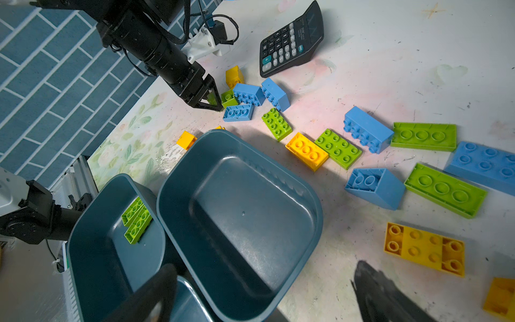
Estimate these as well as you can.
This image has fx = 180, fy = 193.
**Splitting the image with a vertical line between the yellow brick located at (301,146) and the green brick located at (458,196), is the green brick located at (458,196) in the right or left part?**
Right

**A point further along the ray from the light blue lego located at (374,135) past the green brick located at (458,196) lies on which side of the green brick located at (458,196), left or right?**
Right

